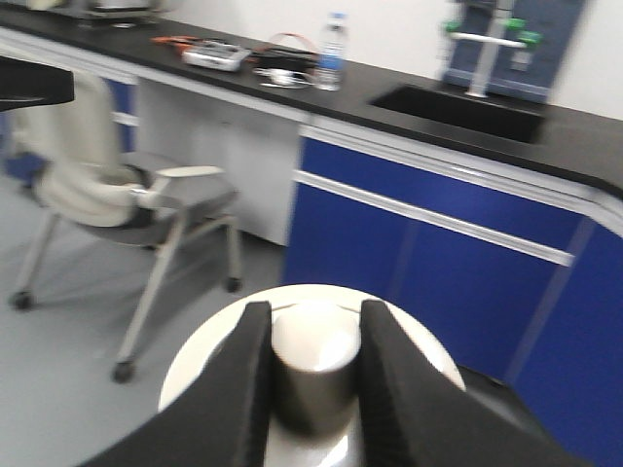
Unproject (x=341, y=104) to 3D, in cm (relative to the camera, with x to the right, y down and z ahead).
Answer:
(7.7, -31.2, 133.7)

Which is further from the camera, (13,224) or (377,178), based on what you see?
(13,224)

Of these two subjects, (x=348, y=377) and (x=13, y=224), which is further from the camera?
(x=13, y=224)

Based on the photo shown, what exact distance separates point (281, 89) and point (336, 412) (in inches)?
52.47

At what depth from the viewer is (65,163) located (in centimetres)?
125.0

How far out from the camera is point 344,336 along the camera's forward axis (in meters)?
0.116

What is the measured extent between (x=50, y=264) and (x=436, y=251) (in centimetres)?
154.8

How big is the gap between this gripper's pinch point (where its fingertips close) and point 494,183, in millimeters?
1211

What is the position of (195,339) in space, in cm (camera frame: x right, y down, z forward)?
(-3.5, 3.6, 14.3)

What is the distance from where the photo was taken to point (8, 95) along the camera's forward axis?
1.050 feet

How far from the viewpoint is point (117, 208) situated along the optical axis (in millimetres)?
1313

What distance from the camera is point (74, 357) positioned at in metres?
1.574

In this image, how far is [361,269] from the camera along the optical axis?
1511 millimetres

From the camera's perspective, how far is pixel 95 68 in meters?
1.645

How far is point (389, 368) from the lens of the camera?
8.6cm

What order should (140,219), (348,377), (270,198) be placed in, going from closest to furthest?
(348,377) < (140,219) < (270,198)

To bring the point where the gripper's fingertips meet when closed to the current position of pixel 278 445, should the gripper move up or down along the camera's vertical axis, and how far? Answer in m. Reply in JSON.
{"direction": "down", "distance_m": 0.023}

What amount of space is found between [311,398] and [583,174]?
3.930 ft

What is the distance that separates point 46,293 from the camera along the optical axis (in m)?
1.825

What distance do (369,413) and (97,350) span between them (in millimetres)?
1753

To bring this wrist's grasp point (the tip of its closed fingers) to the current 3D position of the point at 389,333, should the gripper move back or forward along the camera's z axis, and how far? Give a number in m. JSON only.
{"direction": "back", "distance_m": 0.022}

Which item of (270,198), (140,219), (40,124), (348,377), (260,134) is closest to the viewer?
(348,377)

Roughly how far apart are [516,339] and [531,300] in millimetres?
140

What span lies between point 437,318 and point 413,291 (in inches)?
4.37

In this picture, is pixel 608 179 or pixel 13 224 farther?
pixel 13 224

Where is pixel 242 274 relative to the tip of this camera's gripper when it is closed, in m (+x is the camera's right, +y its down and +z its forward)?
(-0.298, 0.216, 1.901)

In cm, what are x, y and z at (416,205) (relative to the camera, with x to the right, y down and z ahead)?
(28.5, -3.0, 133.9)
